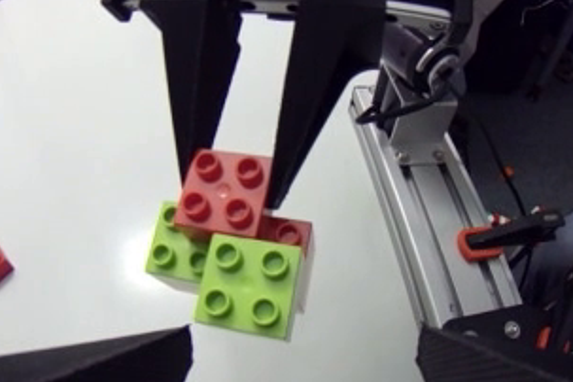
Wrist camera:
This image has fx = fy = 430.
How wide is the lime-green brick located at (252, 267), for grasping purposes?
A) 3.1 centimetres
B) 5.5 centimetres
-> A
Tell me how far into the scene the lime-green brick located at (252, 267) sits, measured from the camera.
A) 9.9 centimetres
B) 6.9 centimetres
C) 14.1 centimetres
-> C
